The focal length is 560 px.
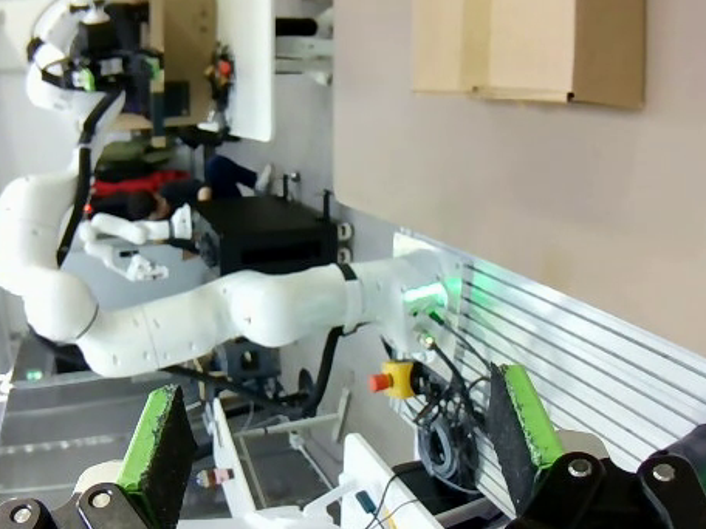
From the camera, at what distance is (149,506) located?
0.337 feet

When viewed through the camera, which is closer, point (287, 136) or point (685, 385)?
point (685, 385)

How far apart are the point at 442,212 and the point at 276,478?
327.0cm

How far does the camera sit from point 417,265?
1016 mm

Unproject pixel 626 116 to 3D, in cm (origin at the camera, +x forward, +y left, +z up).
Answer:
(47.6, -25.8, 13.7)

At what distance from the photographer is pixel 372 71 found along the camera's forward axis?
90.4 centimetres

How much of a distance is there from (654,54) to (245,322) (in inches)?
26.45

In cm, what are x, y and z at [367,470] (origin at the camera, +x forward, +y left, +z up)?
(111.2, -3.4, -42.6)

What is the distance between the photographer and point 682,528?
77 mm

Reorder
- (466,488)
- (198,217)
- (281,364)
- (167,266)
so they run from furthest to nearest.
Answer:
(281,364)
(167,266)
(198,217)
(466,488)

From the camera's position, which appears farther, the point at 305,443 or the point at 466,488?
the point at 305,443

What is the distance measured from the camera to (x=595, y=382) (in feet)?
2.344

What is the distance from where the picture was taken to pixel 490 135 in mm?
662

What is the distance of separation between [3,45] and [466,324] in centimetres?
576.6

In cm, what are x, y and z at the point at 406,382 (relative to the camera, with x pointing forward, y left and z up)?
(110.7, -10.8, -23.6)

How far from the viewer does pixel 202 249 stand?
9.781 ft

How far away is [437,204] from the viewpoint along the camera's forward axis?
78.5 cm

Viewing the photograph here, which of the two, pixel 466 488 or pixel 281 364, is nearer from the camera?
pixel 466 488

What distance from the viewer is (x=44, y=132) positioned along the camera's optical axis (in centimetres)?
509.3

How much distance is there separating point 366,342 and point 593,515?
288.8 centimetres

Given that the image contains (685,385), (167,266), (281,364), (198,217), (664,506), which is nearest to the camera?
(664,506)

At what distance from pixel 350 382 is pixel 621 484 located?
10.380 ft

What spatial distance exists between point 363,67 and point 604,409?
2.186ft
